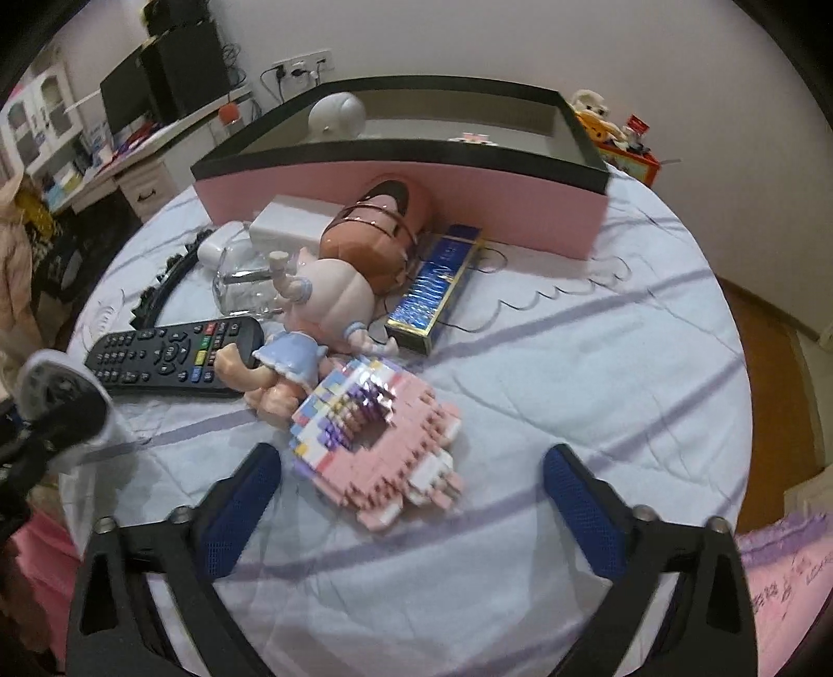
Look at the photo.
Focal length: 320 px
the blue box located at x=434, y=287 grip opening:
22 millimetres.
estimated depth of the doll located at x=307, y=333:
127 millimetres.
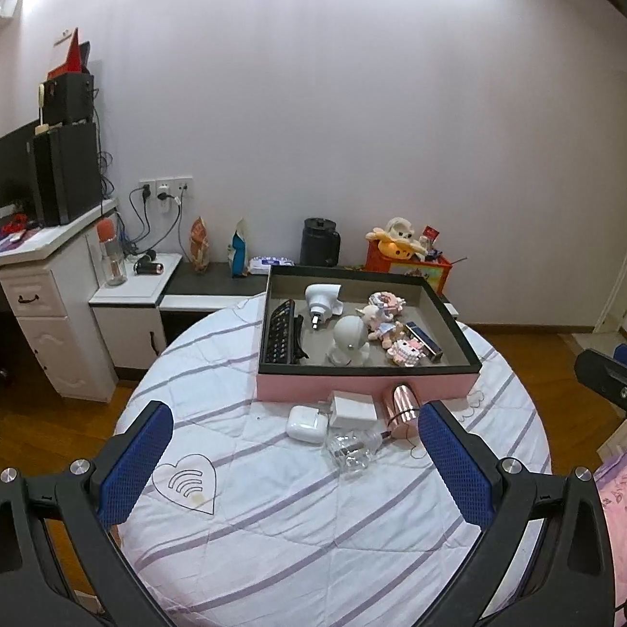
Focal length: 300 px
estimated depth of the white plug located at x=322, y=299:
441 millimetres.
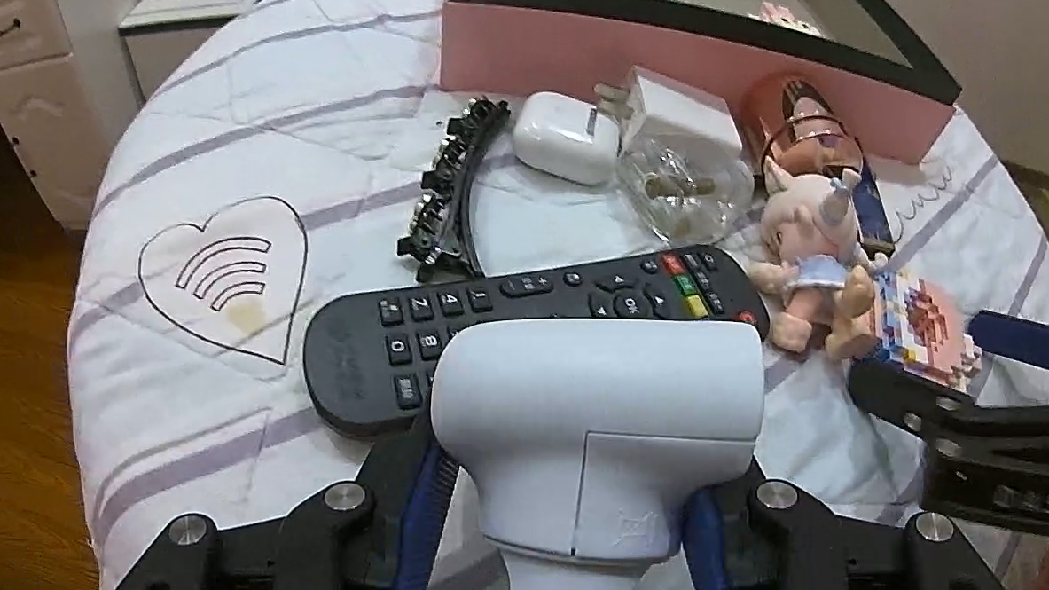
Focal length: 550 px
estimated depth of the black remote located at x=361, y=357:
139 millimetres.
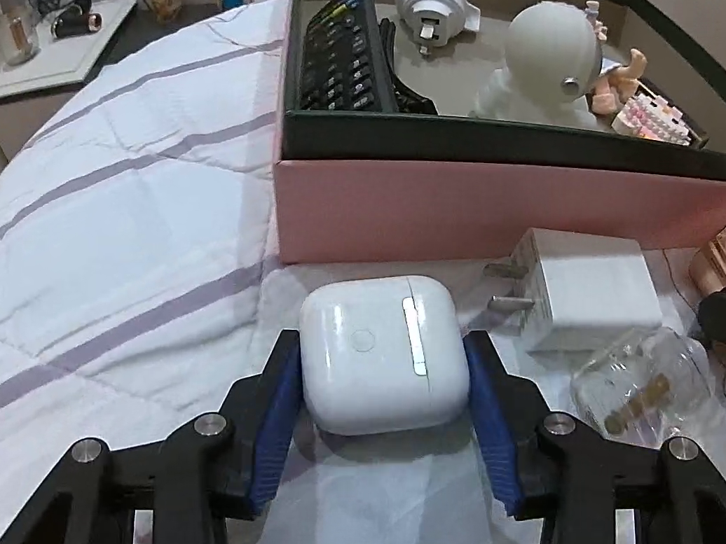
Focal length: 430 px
estimated depth of the white plug adapter located at x=591, y=293:
123 millimetres.
